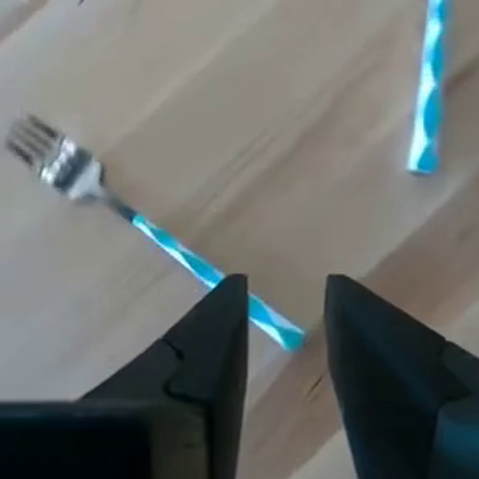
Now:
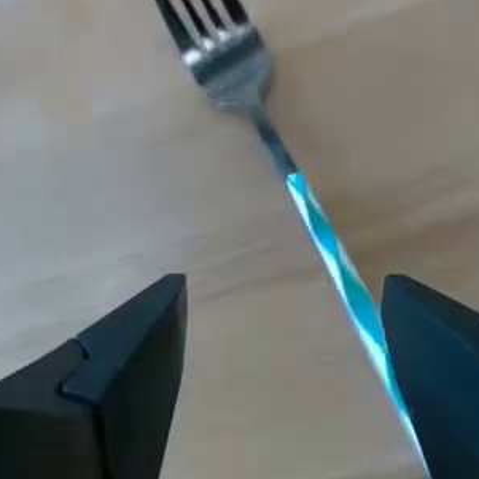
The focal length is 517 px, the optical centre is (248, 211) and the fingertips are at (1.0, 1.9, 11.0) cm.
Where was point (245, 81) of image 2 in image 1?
[88, 178]
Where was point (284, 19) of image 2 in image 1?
[97, 136]
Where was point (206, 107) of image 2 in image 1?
[73, 206]
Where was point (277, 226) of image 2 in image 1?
[139, 253]
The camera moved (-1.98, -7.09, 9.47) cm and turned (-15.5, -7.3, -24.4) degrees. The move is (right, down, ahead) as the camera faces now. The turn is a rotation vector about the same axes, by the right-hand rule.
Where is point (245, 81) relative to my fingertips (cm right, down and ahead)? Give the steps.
Match in image 1: (88, 178)
Lens distortion: small
With the camera's turn undone = (88, 178) rotated by (15.5, 7.3, 24.4) degrees = (207, -15)
Parallax in y = -15 - 81 = -96 px
Pixels from centre = -15 - 211 = -226 px
Depth = (focal length * move down - pixels from centre * move ahead) / parallax = (517 * (-7.09) - (-226) * 9.47) / (-96) = (-3665.53 - (-2140.22)) / (-96) = -1525.31 / (-96) = 15.9 cm
Right of the camera = (x - centre x) * depth / focal length = (245 - 248) * 15.9 / 517 = -0.1 cm
Down from the camera = (y - centre y) * depth / focal length = (81 - 211) * 15.9 / 517 = -4.0 cm
Offset = (right, down, depth) - fingertips = (-0.1, -4.0, 15.9) - (1.0, 1.9, 11.0) = (-1.1, -5.9, 4.9) cm
Would closing now pinch that exact spot? no
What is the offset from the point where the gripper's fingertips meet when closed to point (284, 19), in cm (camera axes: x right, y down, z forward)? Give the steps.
Match in image 1: (97, 136)
Lens distortion: small
With the camera's turn undone = (97, 136) rotated by (15.5, 7.3, 24.4) degrees = (232, -56)
Parallax in y = -56 - 19 = -75 px
Pixels from centre = -56 - 211 = -267 px
Depth = (focal length * move down - pixels from centre * move ahead) / parallax = (517 * (-7.09) - (-267) * 9.47) / (-75) = (-3665.53 - (-2528.49)) / (-75) = -1137.04 / (-75) = 15.2 cm
Right of the camera = (x - centre x) * depth / focal length = (284 - 248) * 15.2 / 517 = 1.1 cm
Down from the camera = (y - centre y) * depth / focal length = (19 - 211) * 15.2 / 517 = -5.6 cm
Offset = (right, down, depth) - fingertips = (1.1, -5.6, 15.2) - (1.0, 1.9, 11.0) = (0.1, -7.5, 4.2) cm
Would closing now pinch that exact spot? no
